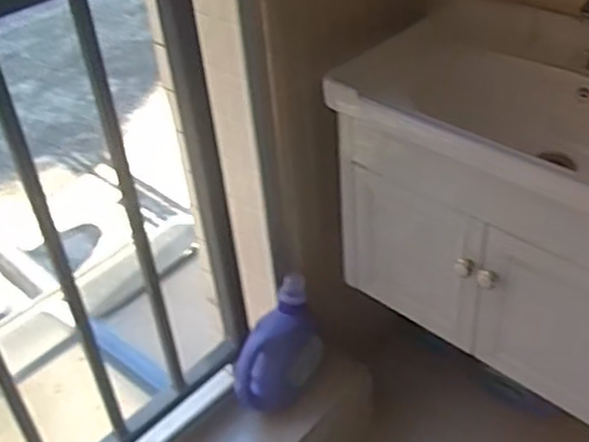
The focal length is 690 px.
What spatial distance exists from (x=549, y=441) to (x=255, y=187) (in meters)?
0.86

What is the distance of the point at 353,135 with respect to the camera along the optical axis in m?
1.13

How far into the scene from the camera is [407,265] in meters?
1.18

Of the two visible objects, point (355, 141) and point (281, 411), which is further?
point (281, 411)

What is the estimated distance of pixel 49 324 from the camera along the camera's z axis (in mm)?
2637

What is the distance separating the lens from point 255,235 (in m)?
1.33

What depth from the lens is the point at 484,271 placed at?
1.05m

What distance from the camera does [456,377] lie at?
1.57 m

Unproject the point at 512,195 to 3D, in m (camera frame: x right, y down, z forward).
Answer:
(0.296, -0.035, 0.928)

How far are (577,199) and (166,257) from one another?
86.63 inches

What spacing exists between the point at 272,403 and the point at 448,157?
2.193 ft

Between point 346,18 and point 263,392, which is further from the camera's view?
point 263,392

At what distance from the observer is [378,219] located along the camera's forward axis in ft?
3.85

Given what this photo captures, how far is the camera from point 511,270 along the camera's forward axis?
102.3 centimetres

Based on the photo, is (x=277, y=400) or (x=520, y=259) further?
(x=277, y=400)

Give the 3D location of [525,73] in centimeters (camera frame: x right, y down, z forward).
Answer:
(38.2, -24.3, 111.0)

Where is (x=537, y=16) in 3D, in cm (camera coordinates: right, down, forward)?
(42.7, -35.8, 117.4)

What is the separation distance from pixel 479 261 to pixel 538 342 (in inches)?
6.22

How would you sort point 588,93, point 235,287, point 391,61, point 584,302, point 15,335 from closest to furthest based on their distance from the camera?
point 584,302 < point 588,93 < point 391,61 < point 235,287 < point 15,335

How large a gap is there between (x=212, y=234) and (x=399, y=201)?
34.3 cm

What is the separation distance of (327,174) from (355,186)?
0.10 m

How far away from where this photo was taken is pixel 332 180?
1268 mm

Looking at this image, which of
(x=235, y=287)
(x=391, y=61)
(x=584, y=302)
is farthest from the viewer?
(x=235, y=287)
